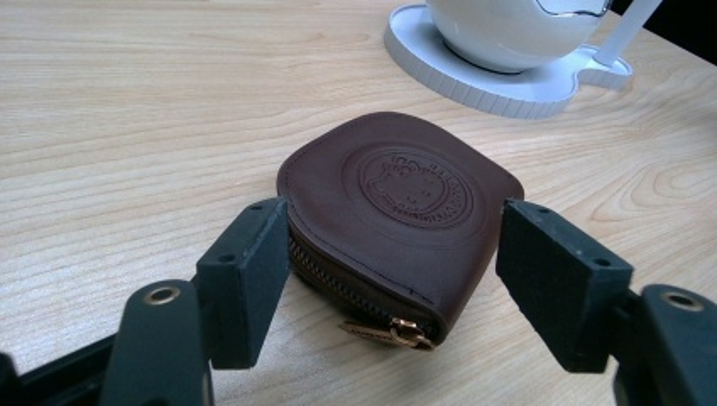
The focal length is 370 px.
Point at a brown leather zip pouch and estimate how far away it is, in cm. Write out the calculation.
Position in the image: (394, 192)
Endpoints: (283, 166), (478, 278)
Apparent size = √((478 - 283)² + (278 - 166)²) = 225 px
Physical size ≈ 8.3 cm
Depth = focal length · physical size / apparent size = 370 · 8.3 / 225 = 13.6 cm
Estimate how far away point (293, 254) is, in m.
0.133
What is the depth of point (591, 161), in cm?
25.5
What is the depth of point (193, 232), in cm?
14.9
